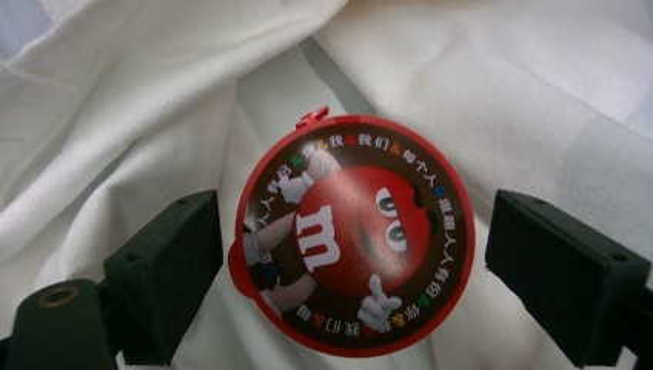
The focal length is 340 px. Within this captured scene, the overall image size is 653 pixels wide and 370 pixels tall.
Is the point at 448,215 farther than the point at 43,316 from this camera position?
Yes

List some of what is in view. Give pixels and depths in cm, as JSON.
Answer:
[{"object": "round red candy tin", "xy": [354, 235], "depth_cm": 8.4}]

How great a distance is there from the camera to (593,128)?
10.8 centimetres

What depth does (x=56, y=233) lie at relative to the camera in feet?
0.361

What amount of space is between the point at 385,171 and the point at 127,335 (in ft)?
0.221

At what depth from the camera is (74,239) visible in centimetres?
10.0

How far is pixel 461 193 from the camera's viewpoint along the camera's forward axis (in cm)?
9.0

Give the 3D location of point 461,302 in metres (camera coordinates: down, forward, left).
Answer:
(0.046, 0.130, -0.053)

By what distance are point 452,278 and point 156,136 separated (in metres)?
0.101

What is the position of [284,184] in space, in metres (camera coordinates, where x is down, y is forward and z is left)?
(0.000, 0.088, 0.011)

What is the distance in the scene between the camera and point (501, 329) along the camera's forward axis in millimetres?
122

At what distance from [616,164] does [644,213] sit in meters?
0.016

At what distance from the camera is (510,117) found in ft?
0.387

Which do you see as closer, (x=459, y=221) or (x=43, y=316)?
(x=43, y=316)

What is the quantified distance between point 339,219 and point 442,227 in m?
0.027

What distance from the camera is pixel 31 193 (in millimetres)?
102

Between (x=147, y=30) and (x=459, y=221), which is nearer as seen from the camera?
(x=459, y=221)

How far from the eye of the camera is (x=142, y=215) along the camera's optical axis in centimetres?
11.7
